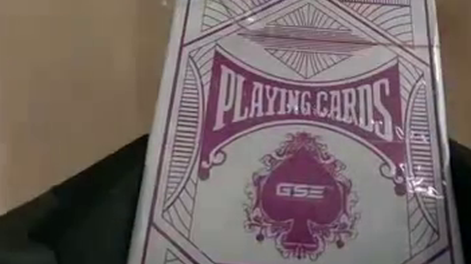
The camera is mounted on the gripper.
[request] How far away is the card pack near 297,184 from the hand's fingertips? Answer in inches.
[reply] 1.0 in
